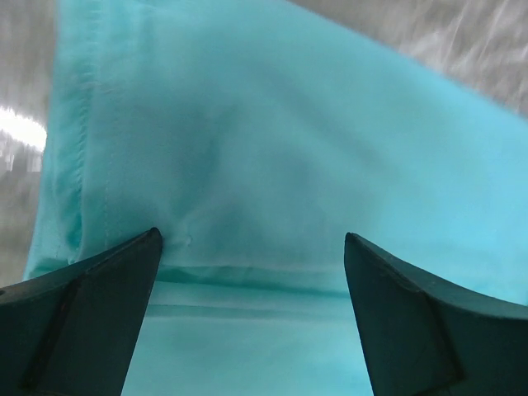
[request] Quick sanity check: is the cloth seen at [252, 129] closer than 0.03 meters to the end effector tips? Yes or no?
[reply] No
